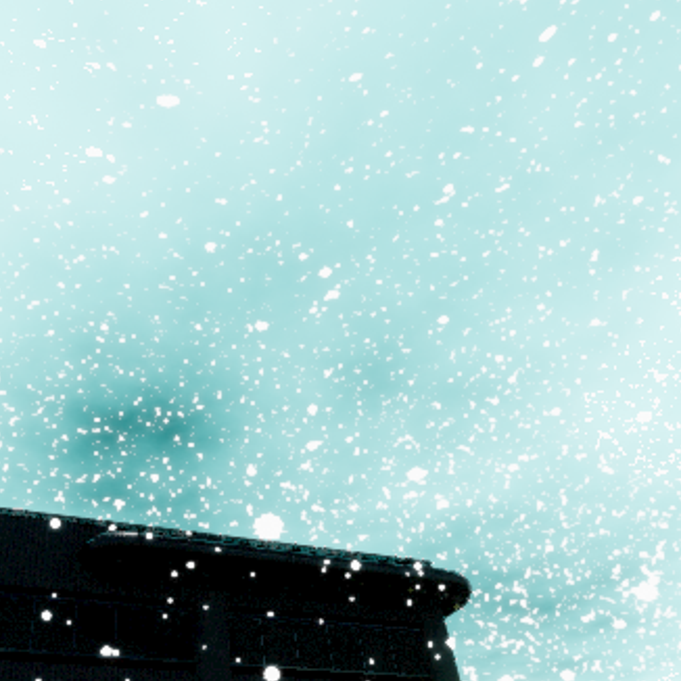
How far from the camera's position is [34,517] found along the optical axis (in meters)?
18.0

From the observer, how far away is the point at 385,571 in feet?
70.4

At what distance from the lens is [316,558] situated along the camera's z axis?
67.2ft

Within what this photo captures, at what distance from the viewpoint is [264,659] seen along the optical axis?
61.5ft

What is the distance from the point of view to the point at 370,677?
20004mm

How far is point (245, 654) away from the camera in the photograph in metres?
18.5

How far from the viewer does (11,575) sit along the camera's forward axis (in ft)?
54.1
